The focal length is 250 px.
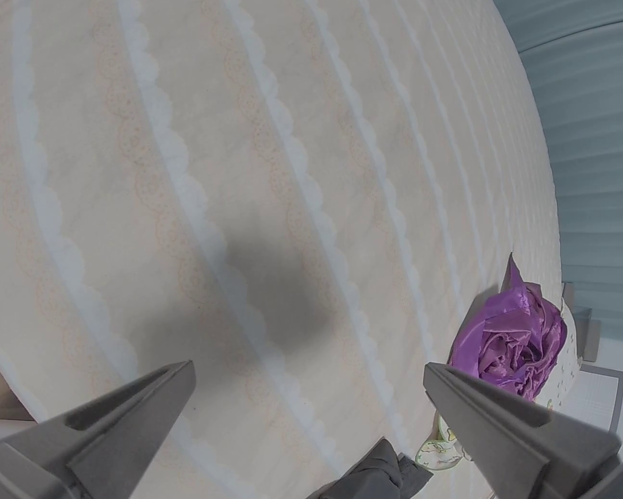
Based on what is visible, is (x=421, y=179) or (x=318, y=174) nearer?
(x=318, y=174)

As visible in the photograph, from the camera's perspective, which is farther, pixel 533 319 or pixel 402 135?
pixel 533 319

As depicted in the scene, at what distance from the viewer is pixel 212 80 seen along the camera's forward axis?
134mm

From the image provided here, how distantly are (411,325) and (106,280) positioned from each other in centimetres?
25.3

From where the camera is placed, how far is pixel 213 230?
5.50 inches

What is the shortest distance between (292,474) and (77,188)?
0.849ft

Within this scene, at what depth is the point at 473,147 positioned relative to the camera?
310mm

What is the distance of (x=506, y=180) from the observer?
388 mm

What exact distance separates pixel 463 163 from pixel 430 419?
34.2 cm

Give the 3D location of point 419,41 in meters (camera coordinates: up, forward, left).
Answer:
(0.269, 0.250, -0.142)

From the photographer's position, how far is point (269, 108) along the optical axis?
0.155m

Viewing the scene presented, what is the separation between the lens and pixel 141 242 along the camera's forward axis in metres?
0.119

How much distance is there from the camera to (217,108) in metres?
0.137

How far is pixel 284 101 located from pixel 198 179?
84 mm

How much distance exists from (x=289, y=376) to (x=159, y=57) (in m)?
0.230

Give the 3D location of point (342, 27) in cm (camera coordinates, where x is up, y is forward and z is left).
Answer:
(20.8, 18.5, -3.0)

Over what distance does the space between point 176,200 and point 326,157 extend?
10.9cm

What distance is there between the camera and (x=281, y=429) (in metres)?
0.164

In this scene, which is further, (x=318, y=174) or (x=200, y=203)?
(x=318, y=174)

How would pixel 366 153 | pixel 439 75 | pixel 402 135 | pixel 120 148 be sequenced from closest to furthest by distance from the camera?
pixel 120 148, pixel 366 153, pixel 402 135, pixel 439 75

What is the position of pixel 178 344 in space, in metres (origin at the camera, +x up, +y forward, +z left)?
(-0.055, 0.129, 0.077)

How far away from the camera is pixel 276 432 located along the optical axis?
162 millimetres

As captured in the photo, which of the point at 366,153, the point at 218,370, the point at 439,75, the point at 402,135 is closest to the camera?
the point at 218,370
